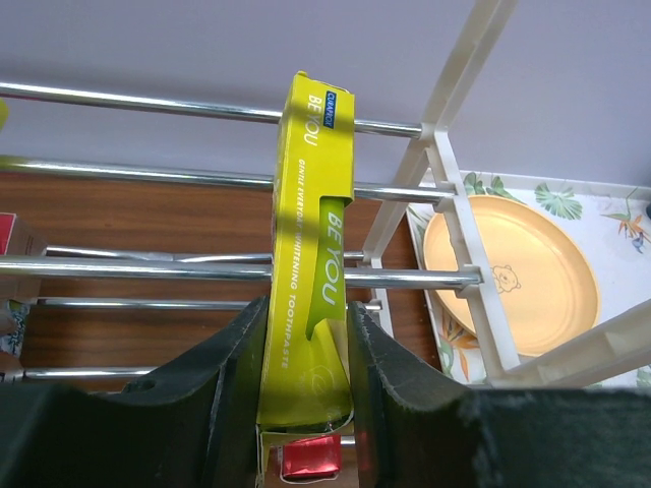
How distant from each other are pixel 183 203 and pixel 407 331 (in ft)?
0.89

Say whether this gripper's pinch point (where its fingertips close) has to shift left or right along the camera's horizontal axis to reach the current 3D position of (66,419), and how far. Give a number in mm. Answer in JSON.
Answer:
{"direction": "left", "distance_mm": 18}

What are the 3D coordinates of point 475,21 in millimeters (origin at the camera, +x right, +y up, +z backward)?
(76, 119, -208)

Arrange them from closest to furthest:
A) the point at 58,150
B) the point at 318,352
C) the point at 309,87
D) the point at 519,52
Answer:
the point at 318,352
the point at 309,87
the point at 519,52
the point at 58,150

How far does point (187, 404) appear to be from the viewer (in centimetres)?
6.3

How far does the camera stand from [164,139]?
440 mm

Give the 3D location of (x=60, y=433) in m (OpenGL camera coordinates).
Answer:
(-0.026, -0.018, -0.038)

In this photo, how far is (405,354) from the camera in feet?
0.31

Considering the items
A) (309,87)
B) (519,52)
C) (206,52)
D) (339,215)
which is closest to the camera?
(339,215)

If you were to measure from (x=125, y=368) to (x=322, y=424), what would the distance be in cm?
25.6

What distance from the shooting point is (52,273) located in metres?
0.17

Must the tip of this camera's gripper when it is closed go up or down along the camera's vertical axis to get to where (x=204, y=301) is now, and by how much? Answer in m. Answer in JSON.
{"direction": "down", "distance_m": 0.025}

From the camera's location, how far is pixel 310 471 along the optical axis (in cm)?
24.7

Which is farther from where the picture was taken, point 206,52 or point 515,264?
point 515,264

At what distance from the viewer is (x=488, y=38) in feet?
0.68

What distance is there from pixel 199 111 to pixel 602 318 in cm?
46.7

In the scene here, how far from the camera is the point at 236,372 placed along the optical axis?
0.09m

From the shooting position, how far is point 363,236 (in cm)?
45.2

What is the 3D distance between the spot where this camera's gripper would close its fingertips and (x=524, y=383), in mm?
94

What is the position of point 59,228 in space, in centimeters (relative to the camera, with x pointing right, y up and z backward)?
(-26.7, 1.9, -38.5)

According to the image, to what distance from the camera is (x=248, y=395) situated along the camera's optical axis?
11.1cm

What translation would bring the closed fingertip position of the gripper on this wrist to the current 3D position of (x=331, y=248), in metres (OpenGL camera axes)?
(0.008, 0.024, -0.007)

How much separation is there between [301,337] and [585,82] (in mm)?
465

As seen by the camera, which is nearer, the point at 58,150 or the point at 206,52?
the point at 206,52

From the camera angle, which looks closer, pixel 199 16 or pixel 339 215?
pixel 339 215

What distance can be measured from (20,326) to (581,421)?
359 mm

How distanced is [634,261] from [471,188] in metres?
0.23
